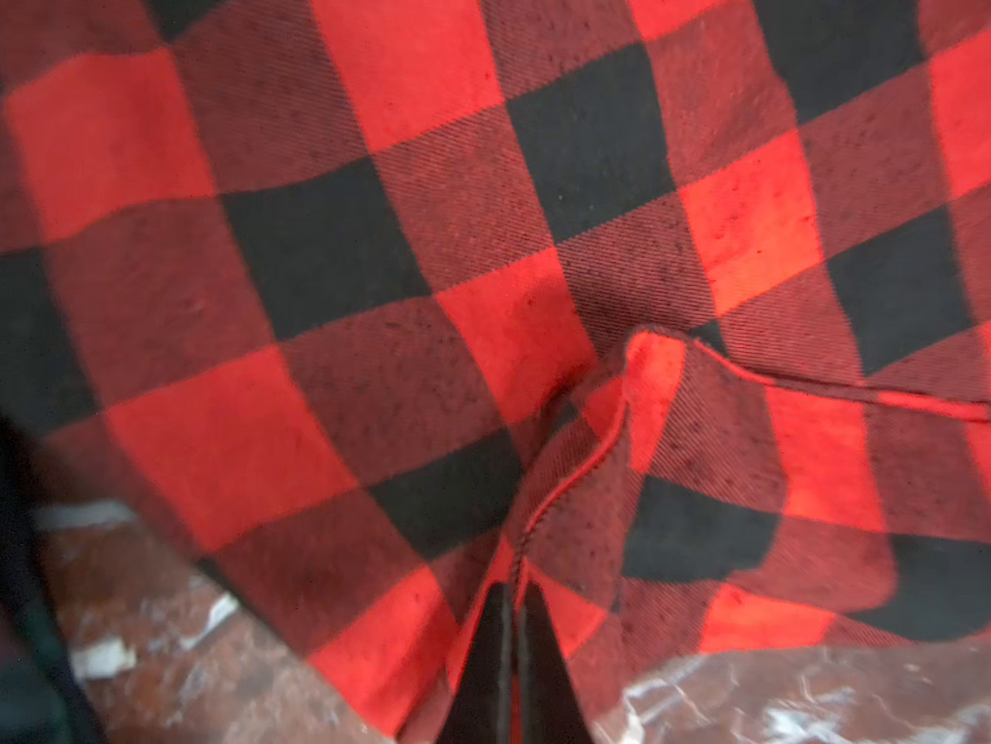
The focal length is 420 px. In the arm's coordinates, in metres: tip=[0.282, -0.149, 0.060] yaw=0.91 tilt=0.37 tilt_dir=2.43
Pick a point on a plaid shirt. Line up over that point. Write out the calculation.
Plaid shirt: pixel (630, 303)
Spot straight below the gripper: (513, 528)
Offset right in the picture ≈ 0.037 m
Offset up in the picture ≈ 0.067 m
Picture right, in the arm's axes = (cos(yaw), sin(yaw)) = (cos(0.91), sin(0.91)) = (0.614, 0.790)
Picture up, in the arm's axes = (-sin(yaw), cos(yaw)) = (-0.790, 0.614)
Move = offset right * picture right + offset up * picture up = 0.037 * (0.614, 0.790) + 0.067 * (-0.790, 0.614) = (-0.030, 0.070) m
New position = tip + move = (0.282, -0.149) + (-0.030, 0.070) = (0.252, -0.079) m
Distance to move = sqrt((-0.030)^2 + 0.070^2) = 0.076 m
Lined up to begin with (within 0.02 m)? 0.076 >= 0.02, so no
